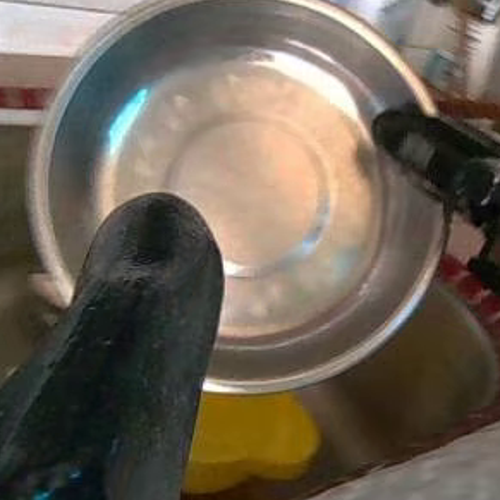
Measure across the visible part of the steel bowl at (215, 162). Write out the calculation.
Physical span: about 15.7 cm
Endpoints: (73, 73), (424, 293)
Apparent span = sqrt((424 - 73)^2 + (293 - 73)^2) = 414 px
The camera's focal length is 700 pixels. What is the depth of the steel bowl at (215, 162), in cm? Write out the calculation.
Distance from the camera = focal length * physical span / apparent span = 700 * 15.7 / 414 = 26.5 cm
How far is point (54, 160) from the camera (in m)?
0.256
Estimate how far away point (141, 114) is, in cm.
27.9
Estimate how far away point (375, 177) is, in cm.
29.7
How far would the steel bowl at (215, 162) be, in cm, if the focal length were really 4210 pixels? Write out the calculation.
Distance from the camera = focal length * physical span / apparent span = 4210 * 15.7 / 414 = 159.7 cm
